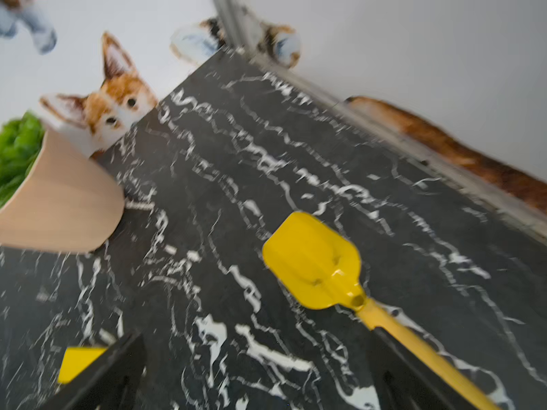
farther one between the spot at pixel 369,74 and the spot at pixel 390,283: the spot at pixel 369,74
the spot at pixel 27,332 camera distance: 28.3 centimetres
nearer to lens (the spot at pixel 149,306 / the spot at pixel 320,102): the spot at pixel 149,306
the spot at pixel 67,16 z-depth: 29.3 centimetres
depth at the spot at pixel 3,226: 20.2 centimetres
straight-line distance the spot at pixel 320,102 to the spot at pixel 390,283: 21.8 centimetres
